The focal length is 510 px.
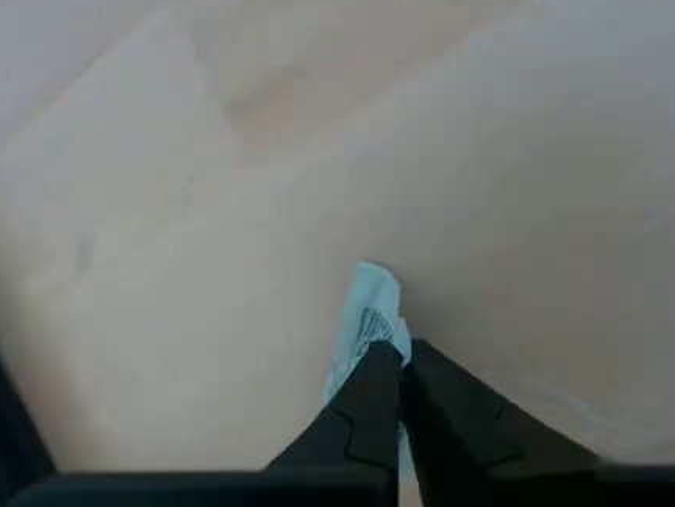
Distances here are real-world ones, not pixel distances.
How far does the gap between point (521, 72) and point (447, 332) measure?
0.054 m

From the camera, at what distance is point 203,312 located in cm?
13.0

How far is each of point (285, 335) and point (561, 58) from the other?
0.275ft

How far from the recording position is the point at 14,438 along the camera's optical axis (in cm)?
15.2

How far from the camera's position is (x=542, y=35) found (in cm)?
9.5

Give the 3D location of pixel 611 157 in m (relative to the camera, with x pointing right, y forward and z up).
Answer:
(0.051, 0.094, 0.018)

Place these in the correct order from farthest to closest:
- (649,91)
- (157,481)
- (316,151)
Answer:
(316,151)
(649,91)
(157,481)

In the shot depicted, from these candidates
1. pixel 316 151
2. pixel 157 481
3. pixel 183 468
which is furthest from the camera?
pixel 183 468

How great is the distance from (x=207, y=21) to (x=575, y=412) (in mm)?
119

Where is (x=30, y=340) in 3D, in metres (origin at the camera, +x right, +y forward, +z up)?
(-0.094, 0.154, -0.026)

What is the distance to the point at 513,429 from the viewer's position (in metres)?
0.065

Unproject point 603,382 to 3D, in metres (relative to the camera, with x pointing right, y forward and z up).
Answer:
(0.053, 0.099, -0.026)

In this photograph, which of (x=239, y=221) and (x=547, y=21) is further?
(x=239, y=221)

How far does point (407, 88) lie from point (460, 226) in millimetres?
31

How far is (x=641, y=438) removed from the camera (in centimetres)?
9.8

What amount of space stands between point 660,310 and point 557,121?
0.135ft

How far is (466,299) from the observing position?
10.7cm

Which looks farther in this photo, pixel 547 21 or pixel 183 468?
pixel 183 468

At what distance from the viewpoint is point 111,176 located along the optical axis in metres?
0.135

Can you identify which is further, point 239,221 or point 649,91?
point 239,221

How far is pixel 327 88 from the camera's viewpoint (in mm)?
111

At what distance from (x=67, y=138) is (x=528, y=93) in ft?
0.384

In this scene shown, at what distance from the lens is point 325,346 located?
119mm
